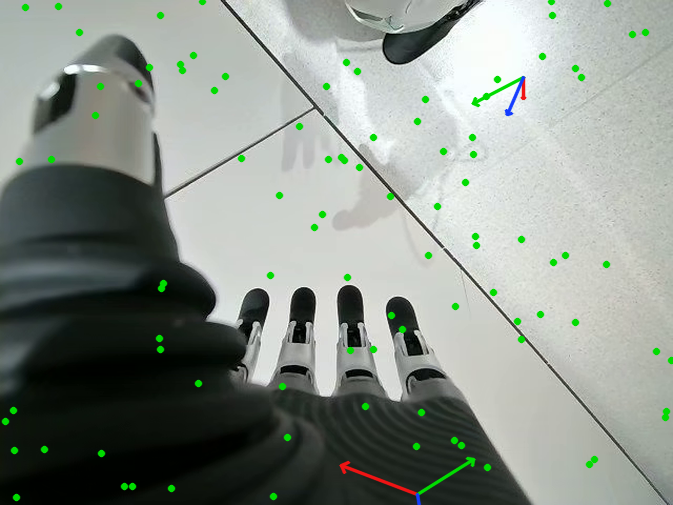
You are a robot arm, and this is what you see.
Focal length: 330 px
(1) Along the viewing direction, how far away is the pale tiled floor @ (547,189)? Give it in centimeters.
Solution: 62.8 cm
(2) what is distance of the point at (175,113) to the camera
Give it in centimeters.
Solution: 28.0 cm
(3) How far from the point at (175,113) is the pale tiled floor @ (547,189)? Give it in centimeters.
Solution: 64.7 cm
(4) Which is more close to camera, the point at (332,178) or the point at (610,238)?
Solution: the point at (332,178)
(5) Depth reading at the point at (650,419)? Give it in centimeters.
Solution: 78.5 cm
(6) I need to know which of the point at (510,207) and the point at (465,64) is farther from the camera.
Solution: the point at (510,207)
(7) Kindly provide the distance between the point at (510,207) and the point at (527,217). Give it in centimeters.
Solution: 3.8 cm
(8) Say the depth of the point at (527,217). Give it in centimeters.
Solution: 65.8 cm
